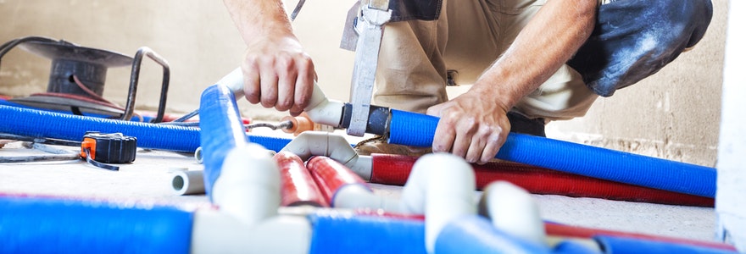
**Estimate how far from the lens the white pvc pipe near [314, 107] is. Give it in inches. Format: JSON**
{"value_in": 34.1}

**Give the true size of the pvc elbow fitting near [330, 151] along its longest axis. Give it in inches. Format: JSON**
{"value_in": 4.1}

**How wide is the white pvc pipe near [314, 107], so I know how far to open the claw? Give it in inches. Format: JSON**
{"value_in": 1.3}

**Depth estimate for the pvc elbow fitting near [330, 151], please. Give it in inches. Format: JSON**
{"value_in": 36.5}

